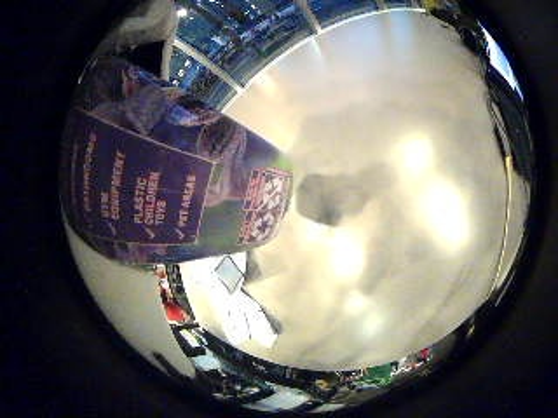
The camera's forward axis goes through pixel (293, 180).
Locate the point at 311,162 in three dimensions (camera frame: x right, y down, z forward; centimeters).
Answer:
(2.5, -2.1, 23.0)

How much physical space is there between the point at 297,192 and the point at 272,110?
23.8cm

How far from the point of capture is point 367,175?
178mm

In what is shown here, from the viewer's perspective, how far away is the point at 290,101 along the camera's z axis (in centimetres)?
30.7

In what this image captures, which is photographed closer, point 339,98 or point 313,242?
point 313,242

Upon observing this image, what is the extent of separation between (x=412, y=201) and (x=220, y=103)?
222.1cm

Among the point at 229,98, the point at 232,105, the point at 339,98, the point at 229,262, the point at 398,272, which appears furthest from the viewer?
the point at 229,98

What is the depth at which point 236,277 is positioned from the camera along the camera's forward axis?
0.631 ft

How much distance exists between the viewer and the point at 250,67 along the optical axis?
144.5 centimetres

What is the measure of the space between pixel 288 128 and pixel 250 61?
7.035 ft

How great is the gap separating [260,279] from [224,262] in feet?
0.263

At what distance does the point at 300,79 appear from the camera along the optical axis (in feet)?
1.036

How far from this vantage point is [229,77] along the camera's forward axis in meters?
1.194

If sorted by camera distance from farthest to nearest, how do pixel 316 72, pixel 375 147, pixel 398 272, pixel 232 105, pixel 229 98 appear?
pixel 229 98, pixel 232 105, pixel 316 72, pixel 375 147, pixel 398 272

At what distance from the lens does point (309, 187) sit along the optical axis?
0.218 m

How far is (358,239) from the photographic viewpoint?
0.159 m

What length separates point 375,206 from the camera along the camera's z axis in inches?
6.34

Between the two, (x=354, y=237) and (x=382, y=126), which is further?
(x=382, y=126)

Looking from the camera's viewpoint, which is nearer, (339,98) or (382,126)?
(382,126)

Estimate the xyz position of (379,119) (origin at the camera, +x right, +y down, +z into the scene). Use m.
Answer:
(0.139, -0.094, 0.189)

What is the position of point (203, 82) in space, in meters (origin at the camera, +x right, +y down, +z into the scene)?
(-2.180, -2.131, 2.189)

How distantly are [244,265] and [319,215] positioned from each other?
19.0 cm

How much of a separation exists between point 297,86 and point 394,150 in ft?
0.951
